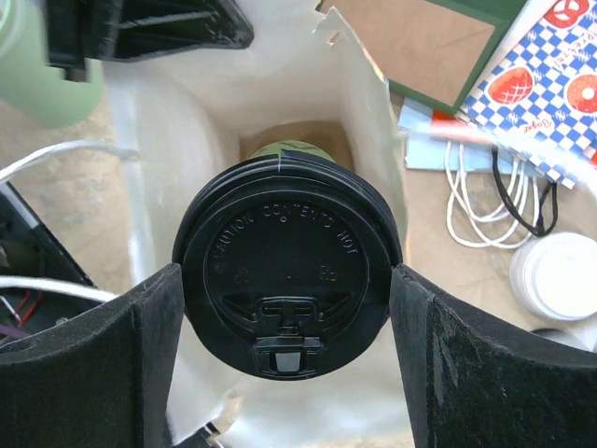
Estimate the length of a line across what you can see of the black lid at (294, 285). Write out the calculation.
Physical size: about 8.5 cm
Opposite edges: (264, 157), (316, 375)
Size in pixels = sqrt((316 - 264)^2 + (375 - 157)^2) = 224 px
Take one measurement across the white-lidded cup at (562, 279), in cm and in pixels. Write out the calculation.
Physical size: about 8.9 cm
Opposite edges: (562, 232), (562, 320)
Size in pixels = 320 - 232 = 88 px
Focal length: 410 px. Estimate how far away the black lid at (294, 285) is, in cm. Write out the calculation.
Distance = focal length * physical size / size in pixels = 410 * 8.5 / 224 = 15.6 cm
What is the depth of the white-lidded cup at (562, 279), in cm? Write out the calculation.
Distance = focal length * physical size / size in pixels = 410 * 8.9 / 88 = 41.5 cm
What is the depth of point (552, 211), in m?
0.455
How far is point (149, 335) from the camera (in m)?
0.104
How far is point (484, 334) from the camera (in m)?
0.082
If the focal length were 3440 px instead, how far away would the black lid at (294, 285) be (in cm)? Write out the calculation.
Distance = focal length * physical size / size in pixels = 3440 * 8.5 / 224 = 130.5 cm
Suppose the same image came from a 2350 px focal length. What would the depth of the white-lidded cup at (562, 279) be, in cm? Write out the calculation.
Distance = focal length * physical size / size in pixels = 2350 * 8.9 / 88 = 237.7 cm
